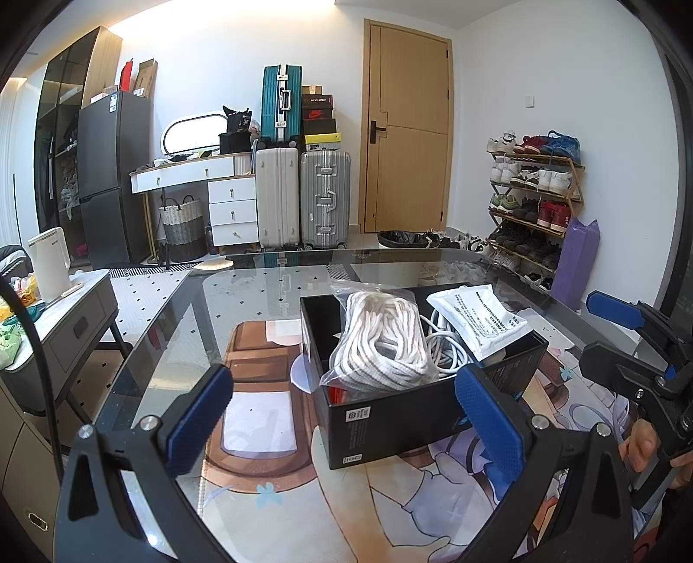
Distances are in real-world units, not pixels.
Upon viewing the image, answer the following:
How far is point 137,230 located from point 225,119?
112.9 centimetres

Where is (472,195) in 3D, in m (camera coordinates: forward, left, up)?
(2.131, -1.162, 0.849)

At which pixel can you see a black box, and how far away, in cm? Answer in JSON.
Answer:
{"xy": [403, 416], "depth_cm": 13.7}

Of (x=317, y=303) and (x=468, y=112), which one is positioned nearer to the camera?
(x=317, y=303)

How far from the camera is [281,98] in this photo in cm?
143.7

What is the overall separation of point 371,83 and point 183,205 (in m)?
1.87

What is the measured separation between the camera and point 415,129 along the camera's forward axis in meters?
2.11

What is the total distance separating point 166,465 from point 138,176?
2155mm

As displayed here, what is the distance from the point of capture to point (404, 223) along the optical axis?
2.53 metres

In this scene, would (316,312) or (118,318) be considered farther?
(118,318)

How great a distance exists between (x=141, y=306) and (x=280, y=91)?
161.4 centimetres

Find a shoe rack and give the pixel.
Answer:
(533, 195)

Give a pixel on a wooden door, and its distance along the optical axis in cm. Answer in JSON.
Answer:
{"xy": [407, 130], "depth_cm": 210.6}

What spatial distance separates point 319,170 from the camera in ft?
5.49

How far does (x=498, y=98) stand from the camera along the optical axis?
1.47m

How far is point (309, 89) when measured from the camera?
1.62 m

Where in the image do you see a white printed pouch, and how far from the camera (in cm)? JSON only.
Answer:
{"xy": [477, 321], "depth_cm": 18.8}

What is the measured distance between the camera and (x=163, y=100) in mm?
1467

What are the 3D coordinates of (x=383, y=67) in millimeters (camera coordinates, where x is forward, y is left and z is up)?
(1769, -346, 1989)

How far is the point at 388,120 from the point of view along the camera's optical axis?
2.04 meters

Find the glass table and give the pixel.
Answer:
(182, 329)
